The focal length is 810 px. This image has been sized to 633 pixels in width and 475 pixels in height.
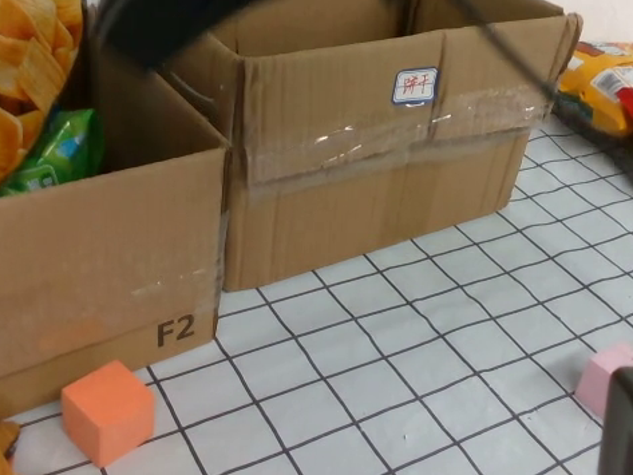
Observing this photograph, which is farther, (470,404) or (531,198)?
(531,198)

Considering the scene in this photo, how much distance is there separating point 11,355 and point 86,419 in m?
0.05

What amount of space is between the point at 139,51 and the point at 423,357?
0.34m

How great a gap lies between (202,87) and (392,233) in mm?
209

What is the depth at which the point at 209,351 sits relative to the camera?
53.6 centimetres

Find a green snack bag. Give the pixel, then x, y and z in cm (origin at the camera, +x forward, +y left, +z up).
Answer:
[51,150], at (50.3, 16.2, 5.3)

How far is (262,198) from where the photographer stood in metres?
0.53

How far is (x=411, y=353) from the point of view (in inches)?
21.70

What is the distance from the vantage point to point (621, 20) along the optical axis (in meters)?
0.93

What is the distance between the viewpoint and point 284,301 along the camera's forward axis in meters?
0.58

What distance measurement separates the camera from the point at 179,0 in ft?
0.88

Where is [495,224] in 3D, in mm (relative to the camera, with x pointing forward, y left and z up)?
(694, -156, 12)

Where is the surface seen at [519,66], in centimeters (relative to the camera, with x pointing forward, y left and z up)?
(57.9, -14.8, 12.5)

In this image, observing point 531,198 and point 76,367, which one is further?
point 531,198

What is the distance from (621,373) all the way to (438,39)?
1.483 feet

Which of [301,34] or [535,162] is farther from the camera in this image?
[535,162]

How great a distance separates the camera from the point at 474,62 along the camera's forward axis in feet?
1.84

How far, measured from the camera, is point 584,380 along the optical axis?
0.52 m

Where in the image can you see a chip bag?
(3, 76)

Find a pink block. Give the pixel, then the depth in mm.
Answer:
(594, 384), 516 mm
